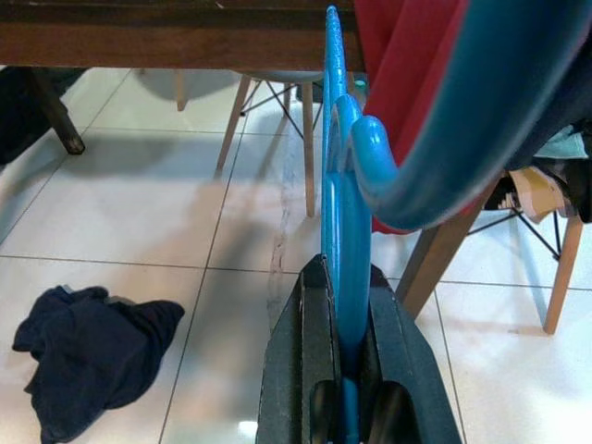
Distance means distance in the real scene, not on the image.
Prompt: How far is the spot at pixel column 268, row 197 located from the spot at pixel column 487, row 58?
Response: ~104.4 centimeters

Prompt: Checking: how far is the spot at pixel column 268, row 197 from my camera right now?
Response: ~107.9 centimeters

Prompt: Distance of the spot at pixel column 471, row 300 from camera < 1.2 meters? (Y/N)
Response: Y

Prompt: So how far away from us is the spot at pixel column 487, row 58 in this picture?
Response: ~4.1 centimeters

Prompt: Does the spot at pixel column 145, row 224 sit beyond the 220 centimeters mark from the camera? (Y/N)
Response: N

